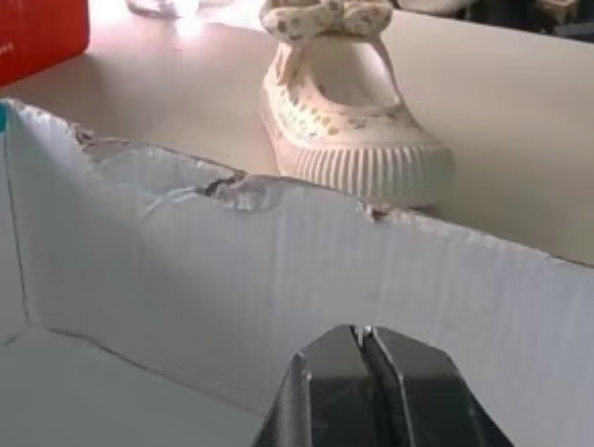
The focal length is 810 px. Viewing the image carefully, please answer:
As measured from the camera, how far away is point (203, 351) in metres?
0.252

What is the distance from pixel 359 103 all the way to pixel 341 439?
335mm

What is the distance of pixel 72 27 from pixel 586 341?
0.428 metres

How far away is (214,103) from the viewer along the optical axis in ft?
1.610

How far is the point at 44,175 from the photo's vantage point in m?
0.254

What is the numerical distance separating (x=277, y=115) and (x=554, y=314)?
0.823 feet

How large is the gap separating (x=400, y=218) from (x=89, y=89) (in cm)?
34.0

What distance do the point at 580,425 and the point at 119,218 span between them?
146 millimetres

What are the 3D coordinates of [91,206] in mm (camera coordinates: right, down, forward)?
(-64, -5, 253)

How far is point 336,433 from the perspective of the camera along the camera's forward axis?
6.8 cm

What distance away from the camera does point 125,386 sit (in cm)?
25.4

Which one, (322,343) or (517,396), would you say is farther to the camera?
(517,396)

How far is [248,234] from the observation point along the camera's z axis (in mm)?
230

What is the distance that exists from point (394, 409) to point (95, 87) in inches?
18.06

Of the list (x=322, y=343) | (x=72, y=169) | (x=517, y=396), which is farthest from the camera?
(x=72, y=169)

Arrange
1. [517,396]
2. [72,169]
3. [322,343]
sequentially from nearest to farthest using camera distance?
[322,343] < [517,396] < [72,169]

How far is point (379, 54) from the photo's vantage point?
1.393 ft

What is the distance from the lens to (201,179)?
9.28 inches

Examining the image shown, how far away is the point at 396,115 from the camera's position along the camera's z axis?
385 mm

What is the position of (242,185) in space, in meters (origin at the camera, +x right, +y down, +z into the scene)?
(-0.015, -0.010, 0.229)

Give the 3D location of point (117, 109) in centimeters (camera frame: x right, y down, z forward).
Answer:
(-10.3, -6.4, 47.3)

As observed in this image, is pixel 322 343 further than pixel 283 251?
No
